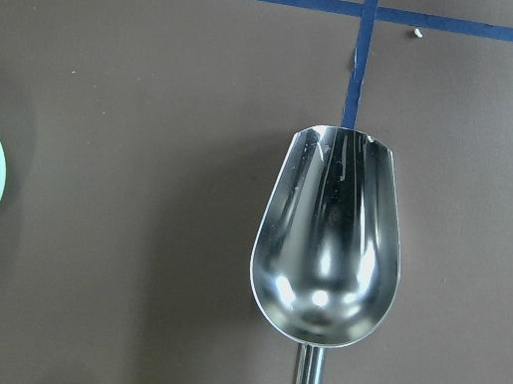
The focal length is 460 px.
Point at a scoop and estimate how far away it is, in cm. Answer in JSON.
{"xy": [325, 255], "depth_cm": 29.4}
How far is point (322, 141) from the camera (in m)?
0.325
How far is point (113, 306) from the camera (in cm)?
34.6
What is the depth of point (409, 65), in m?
0.339
